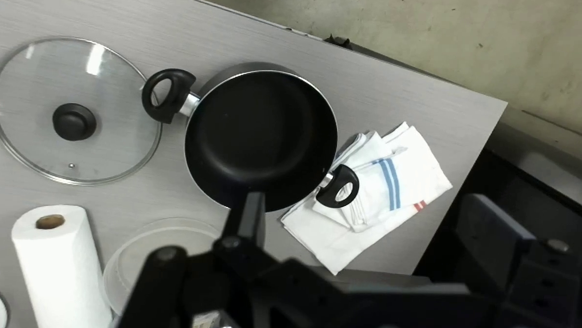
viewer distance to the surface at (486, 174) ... 29.6 inches
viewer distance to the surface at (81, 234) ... 23.4 inches
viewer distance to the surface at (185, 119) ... 24.4 inches
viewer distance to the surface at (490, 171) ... 29.3 inches
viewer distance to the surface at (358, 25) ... 51.7 inches
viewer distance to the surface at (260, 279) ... 3.7 inches
